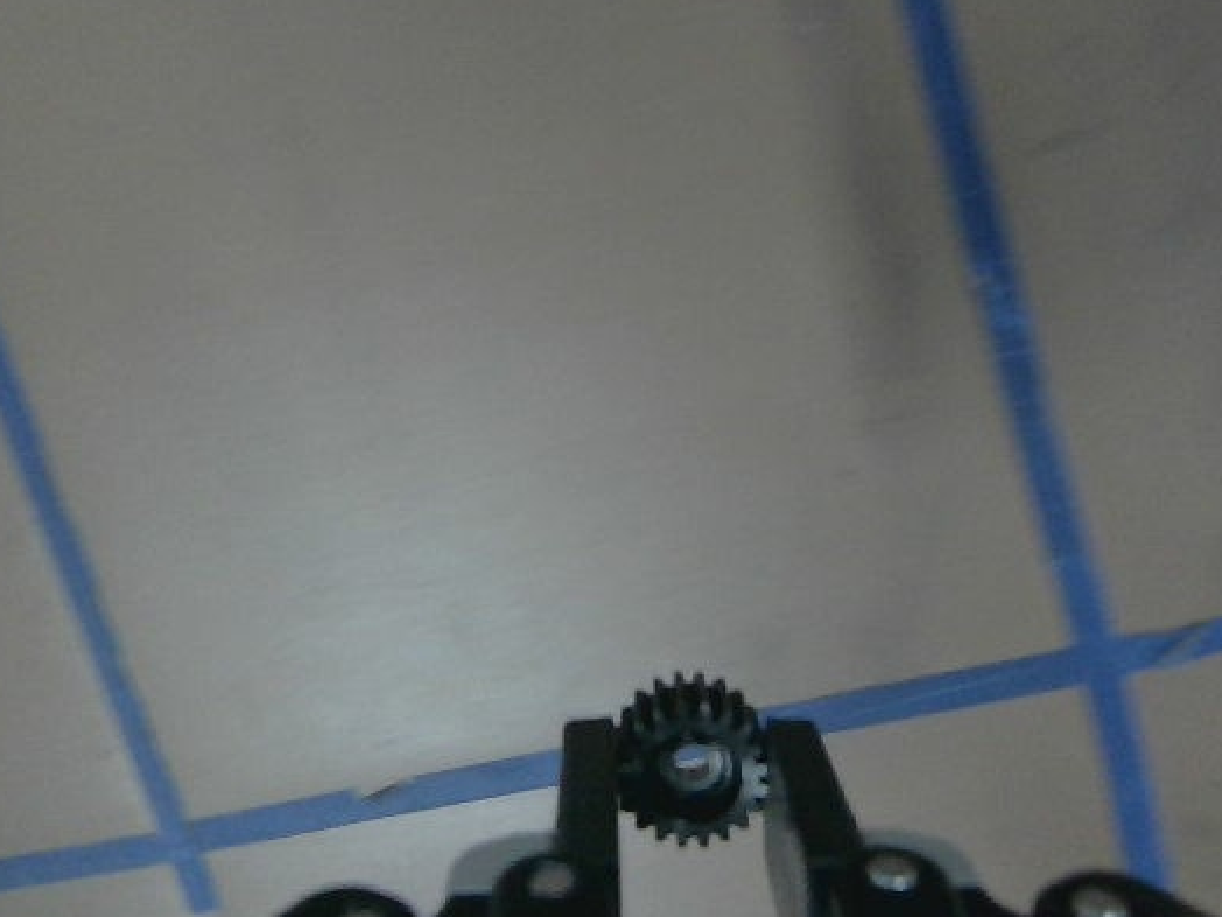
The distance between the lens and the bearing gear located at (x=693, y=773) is 5.7in.
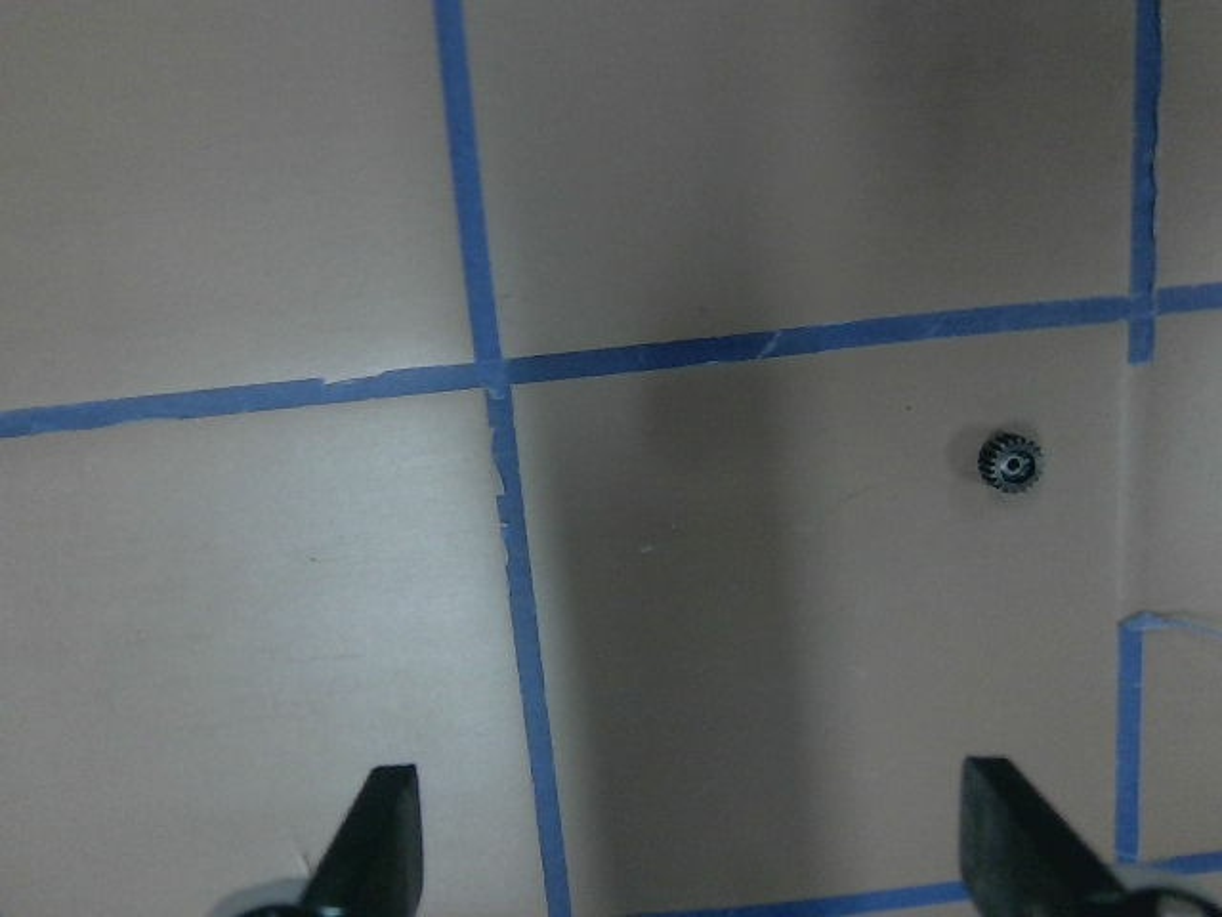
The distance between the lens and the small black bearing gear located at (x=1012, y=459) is 13.2in.
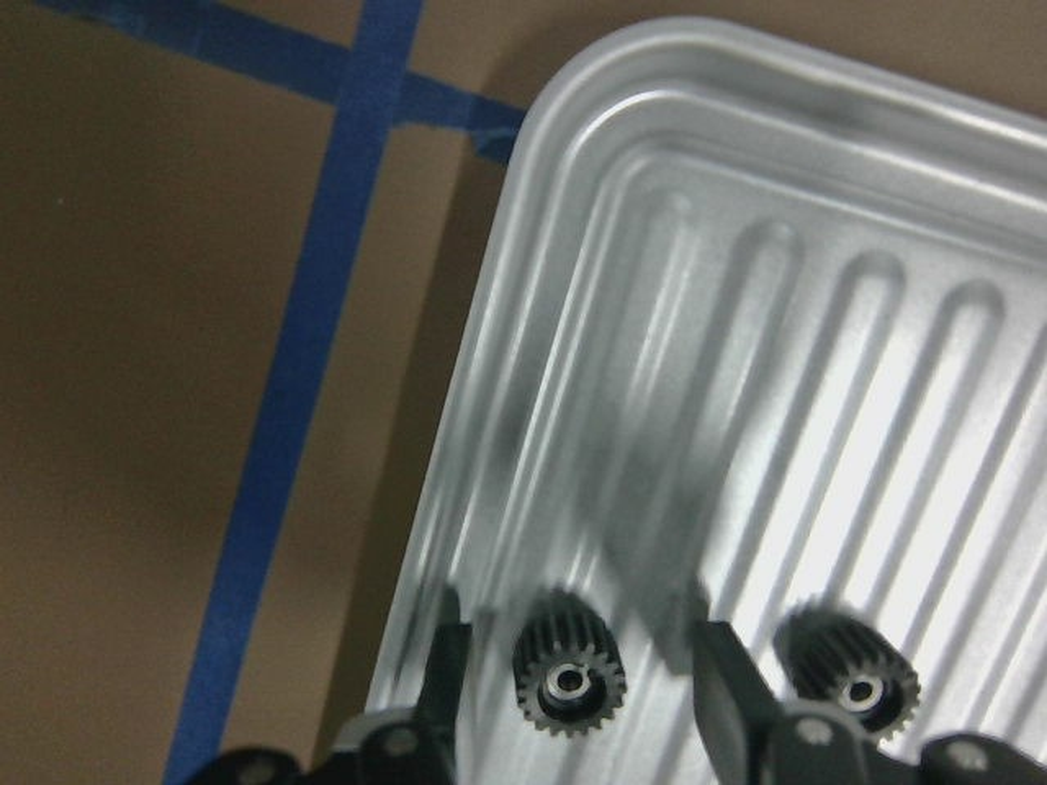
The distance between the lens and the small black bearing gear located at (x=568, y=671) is 5.9in.
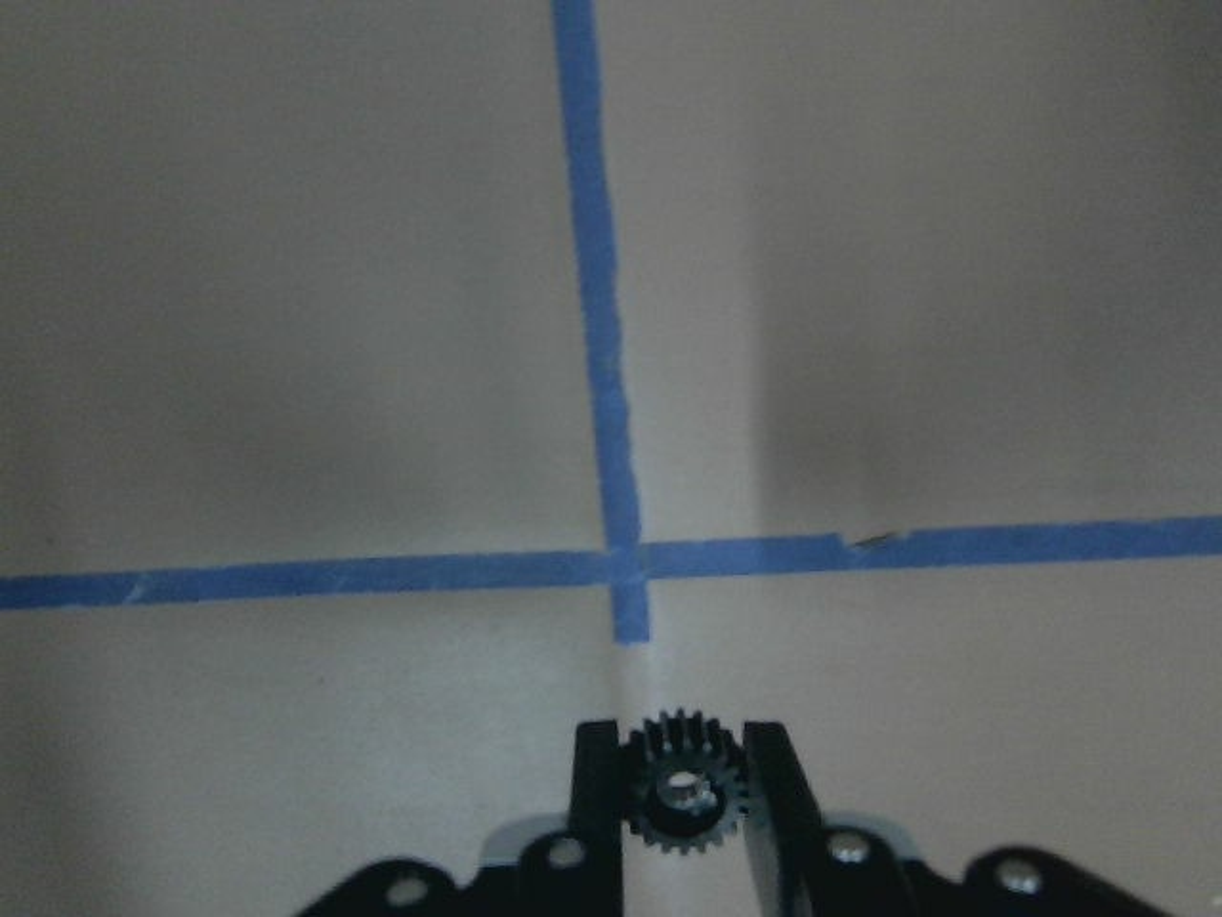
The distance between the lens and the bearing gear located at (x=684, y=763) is 5.6in.
